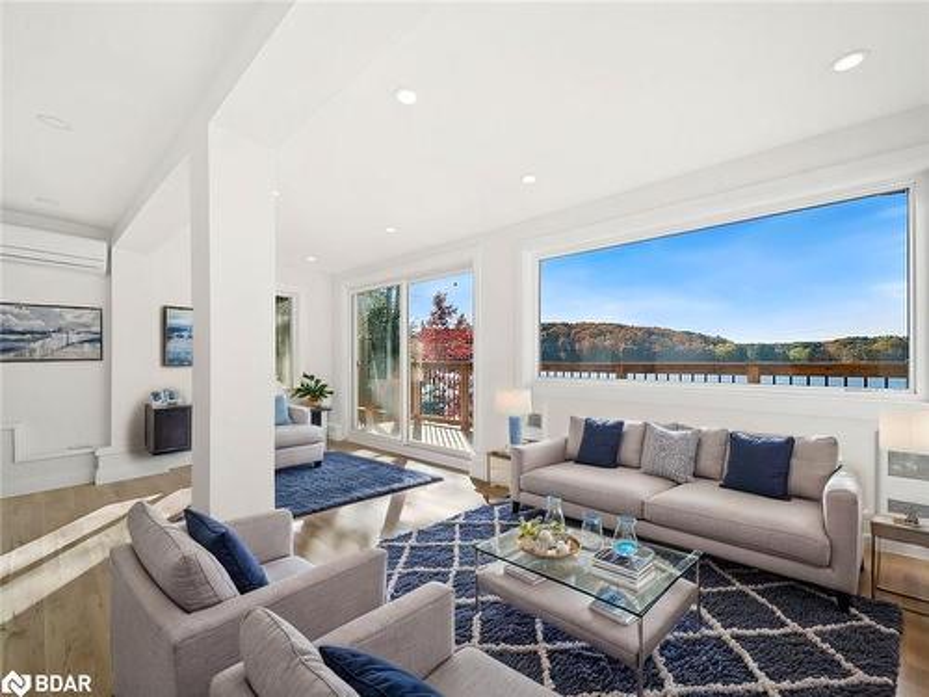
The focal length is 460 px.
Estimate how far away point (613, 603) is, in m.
1.863
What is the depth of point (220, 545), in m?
1.577
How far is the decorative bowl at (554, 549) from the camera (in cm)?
224.3
